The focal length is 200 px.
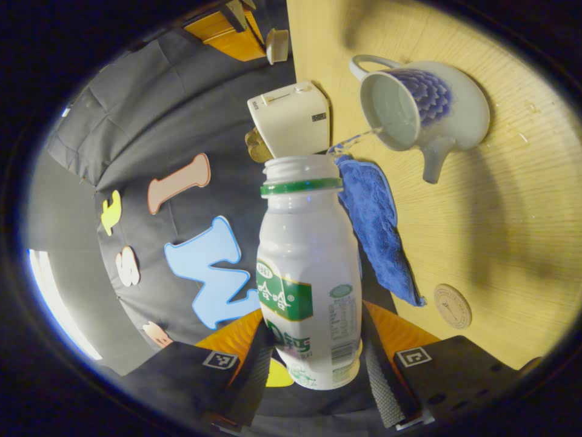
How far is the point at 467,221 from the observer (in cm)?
14.5

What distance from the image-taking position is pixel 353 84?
243 mm

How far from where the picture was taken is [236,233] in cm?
58.2

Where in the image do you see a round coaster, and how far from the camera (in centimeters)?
(451,307), 19.1 centimeters

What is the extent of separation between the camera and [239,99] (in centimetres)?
59.4

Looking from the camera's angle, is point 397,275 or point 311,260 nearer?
point 311,260

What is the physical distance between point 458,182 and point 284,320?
0.707 ft

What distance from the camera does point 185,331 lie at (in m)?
0.59

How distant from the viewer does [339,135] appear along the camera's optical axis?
1.399 ft

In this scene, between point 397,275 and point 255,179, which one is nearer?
point 397,275

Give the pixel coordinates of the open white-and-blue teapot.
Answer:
[424, 112]

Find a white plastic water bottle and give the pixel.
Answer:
[309, 261]

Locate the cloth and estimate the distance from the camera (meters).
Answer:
[376,224], 0.371 meters

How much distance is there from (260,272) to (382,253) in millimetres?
344

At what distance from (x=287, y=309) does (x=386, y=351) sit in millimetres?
54

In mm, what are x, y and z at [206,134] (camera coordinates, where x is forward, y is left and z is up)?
(620, 327, 356)

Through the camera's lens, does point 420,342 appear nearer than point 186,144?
Yes

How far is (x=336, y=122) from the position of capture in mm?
402

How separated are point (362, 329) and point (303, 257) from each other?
0.239 ft

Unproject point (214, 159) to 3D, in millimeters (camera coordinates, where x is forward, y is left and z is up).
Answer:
(611, 271, 231)

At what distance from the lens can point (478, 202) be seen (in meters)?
0.12
